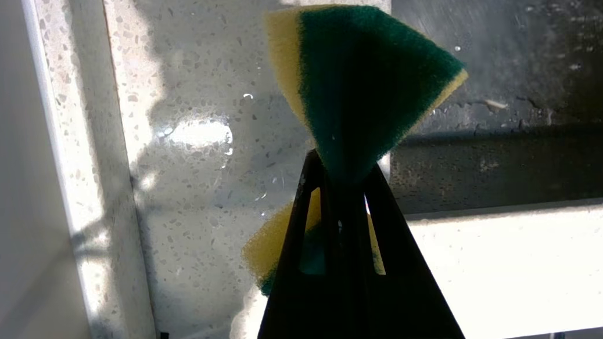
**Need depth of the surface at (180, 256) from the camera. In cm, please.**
It's 23.1 cm away.

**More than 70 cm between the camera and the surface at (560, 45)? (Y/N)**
N

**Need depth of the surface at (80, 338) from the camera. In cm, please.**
About 17.8 cm.

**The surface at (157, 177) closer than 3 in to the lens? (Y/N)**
N

